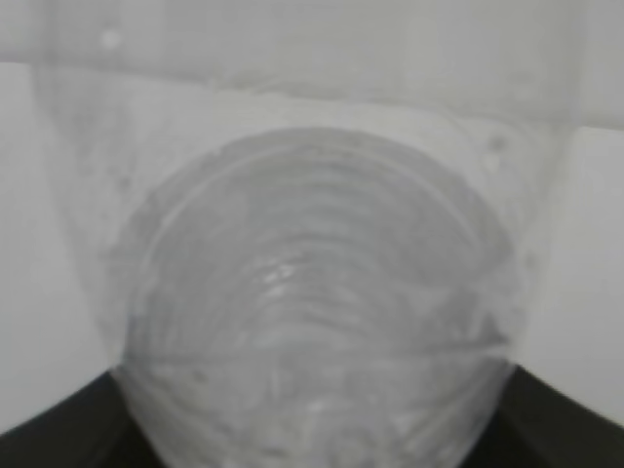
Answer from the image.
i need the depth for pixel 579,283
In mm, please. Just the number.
236
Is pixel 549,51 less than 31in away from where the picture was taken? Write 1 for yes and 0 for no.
1
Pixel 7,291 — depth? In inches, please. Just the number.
9.3
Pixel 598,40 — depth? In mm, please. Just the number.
325
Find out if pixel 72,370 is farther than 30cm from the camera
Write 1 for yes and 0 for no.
0
